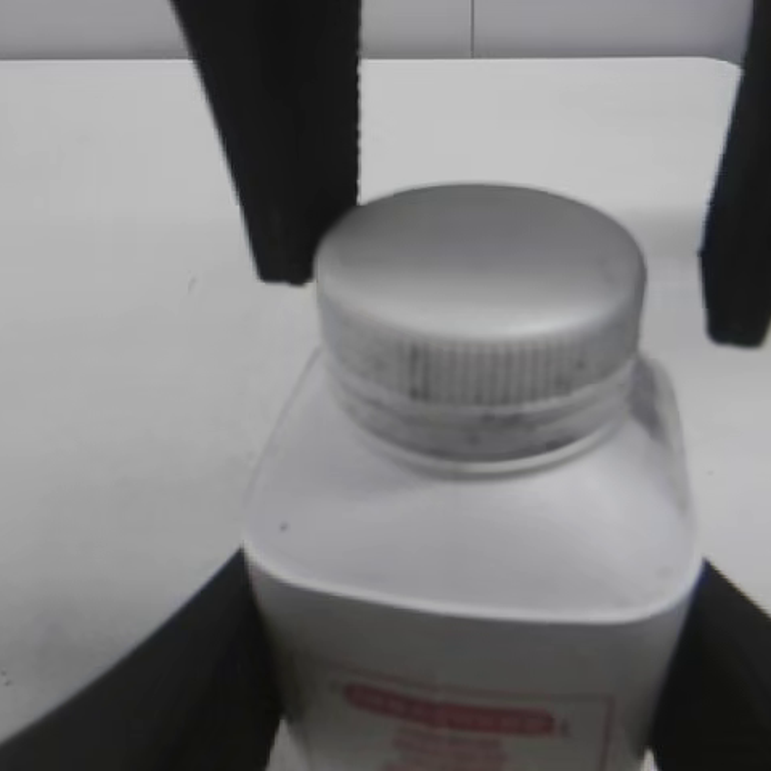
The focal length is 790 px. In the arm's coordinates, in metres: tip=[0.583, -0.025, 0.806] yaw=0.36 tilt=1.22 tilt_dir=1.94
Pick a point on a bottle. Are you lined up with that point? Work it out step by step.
Bottle: at (468, 546)
Spot straight below the gripper: (467, 739)
Gap right in the picture ≈ 0.001 m
Gap up in the picture ≈ -0.018 m (as if seen from straight overhead; perspective puts the point's pixel above the landing spot)
Picture right, in the arm's axes = (cos(yaw), sin(yaw)) = (cos(0.36), sin(0.36)) = (0.936, 0.352)
Picture up, in the arm's axes = (-sin(yaw), cos(yaw)) = (-0.352, 0.936)
Move = gap right * picture right + gap up * picture up = 0.001 * (0.936, 0.352) + (-0.018) * (-0.352, 0.936) = (0.007, -0.016) m
Goal = tip + move = (0.583, -0.025) + (0.007, -0.016) = (0.590, -0.041) m
Length of the move = sqrt(0.007^2 + (-0.016)^2) = 0.017 m
Lined up (within 0.02 m)? 0.017 < 0.02, so yes
